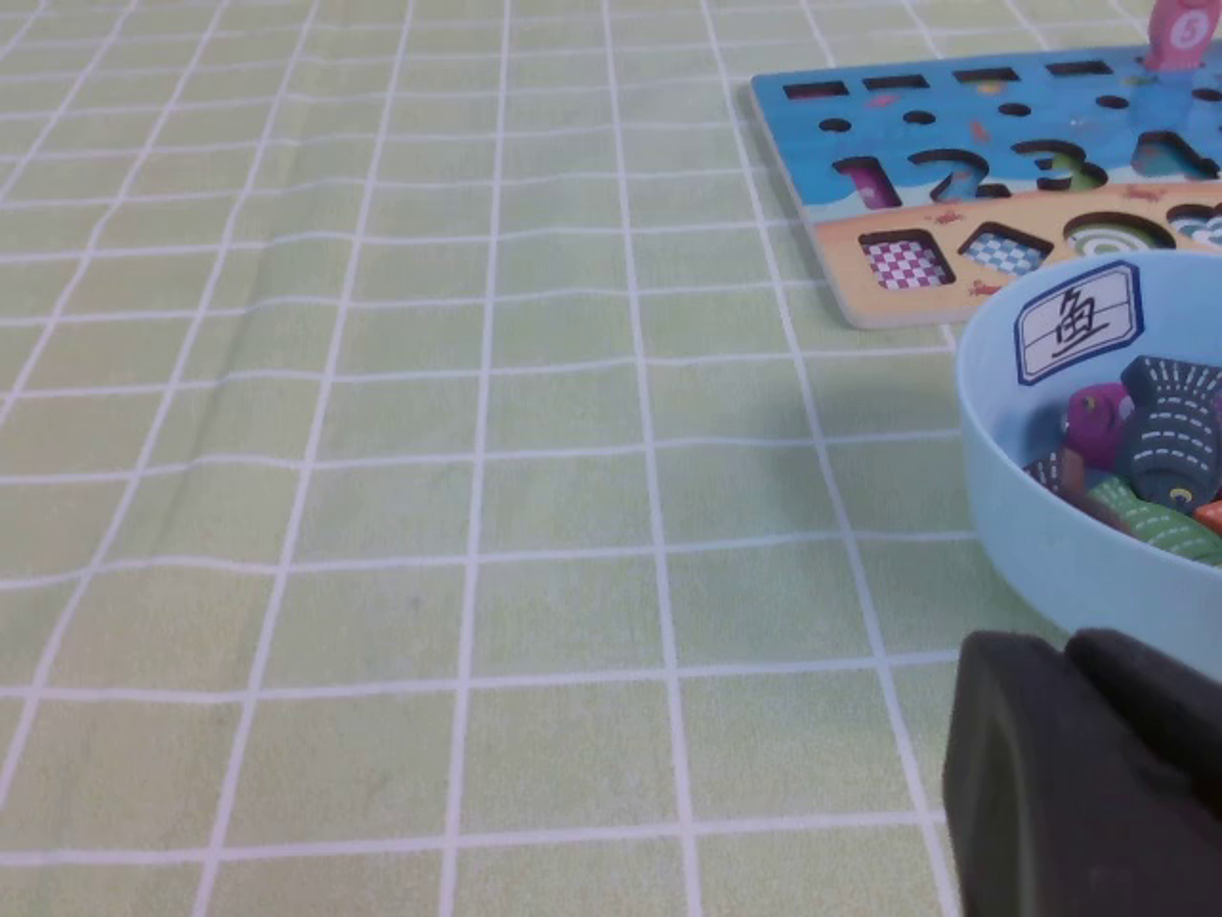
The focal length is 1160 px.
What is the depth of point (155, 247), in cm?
42.3
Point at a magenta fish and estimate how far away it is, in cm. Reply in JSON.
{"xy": [1096, 411], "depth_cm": 30.5}
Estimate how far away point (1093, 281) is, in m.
0.303
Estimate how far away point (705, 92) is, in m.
0.495
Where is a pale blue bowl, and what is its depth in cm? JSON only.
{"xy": [1083, 574], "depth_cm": 24.2}
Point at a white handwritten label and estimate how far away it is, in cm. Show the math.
Pixel: (1089, 316)
Edges: (1016, 346), (1139, 294)
Size in the image = sqrt((1139 - 1016)**2 + (346 - 294)**2) = 134 px
Physical size ~ 3.6 cm
Depth = focal length * physical size / size in the image = 1160 * 3.6 / 134 = 31.2 cm
